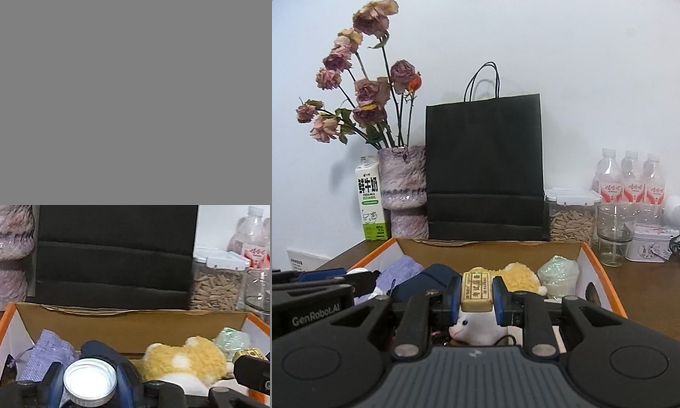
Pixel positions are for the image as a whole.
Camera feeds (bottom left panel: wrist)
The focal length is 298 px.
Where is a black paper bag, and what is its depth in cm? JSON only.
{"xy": [120, 217], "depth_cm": 46.1}
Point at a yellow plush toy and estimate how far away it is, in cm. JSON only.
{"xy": [189, 359], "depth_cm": 29.1}
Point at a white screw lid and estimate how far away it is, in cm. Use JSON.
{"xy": [90, 382], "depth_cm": 13.8}
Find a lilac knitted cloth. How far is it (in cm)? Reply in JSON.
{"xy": [48, 349], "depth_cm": 29.6}
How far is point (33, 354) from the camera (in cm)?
28.4
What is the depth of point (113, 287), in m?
0.492
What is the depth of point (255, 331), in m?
0.364
